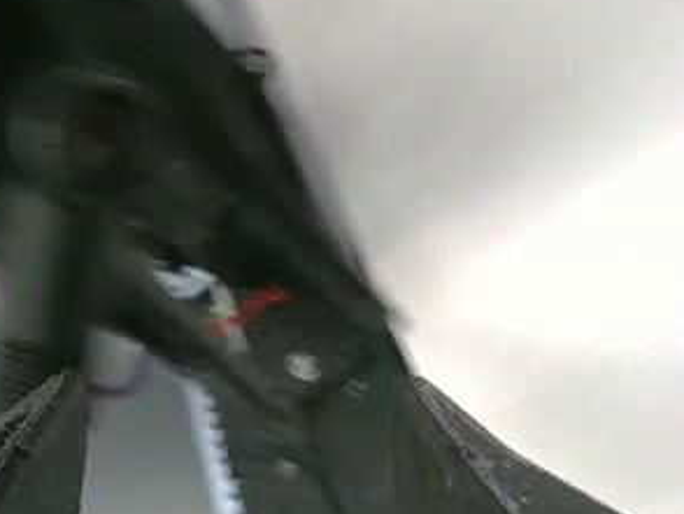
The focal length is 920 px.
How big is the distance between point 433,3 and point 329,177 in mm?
117

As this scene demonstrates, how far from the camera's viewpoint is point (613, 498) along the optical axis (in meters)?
0.380

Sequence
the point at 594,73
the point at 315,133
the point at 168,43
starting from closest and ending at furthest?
the point at 168,43
the point at 594,73
the point at 315,133

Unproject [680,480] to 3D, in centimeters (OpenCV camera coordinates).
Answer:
(13.3, 8.8, 36.9)

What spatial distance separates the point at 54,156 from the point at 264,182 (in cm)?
4.9

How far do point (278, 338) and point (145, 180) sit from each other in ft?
1.154

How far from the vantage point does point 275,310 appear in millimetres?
501

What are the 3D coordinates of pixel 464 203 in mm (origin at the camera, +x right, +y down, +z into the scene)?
(61, -27, 472)

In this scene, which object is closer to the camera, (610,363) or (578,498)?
(578,498)

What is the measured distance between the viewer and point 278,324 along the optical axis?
496 millimetres

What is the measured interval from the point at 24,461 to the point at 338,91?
46.6 centimetres

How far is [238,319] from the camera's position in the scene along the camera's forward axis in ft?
1.685

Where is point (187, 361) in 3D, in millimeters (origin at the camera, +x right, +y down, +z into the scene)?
(-31, 21, 179)

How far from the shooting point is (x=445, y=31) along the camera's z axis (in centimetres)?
51.9

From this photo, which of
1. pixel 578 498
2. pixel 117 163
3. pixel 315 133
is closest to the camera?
pixel 578 498

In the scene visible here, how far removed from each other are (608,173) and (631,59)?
0.059 metres

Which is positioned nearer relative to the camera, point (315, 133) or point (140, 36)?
point (140, 36)

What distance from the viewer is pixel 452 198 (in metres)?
0.477

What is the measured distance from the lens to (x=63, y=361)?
148 mm

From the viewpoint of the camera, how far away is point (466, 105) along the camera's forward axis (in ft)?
1.618

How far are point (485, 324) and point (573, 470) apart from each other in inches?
3.20

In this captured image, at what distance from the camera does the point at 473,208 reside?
468 millimetres

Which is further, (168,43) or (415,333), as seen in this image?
(415,333)
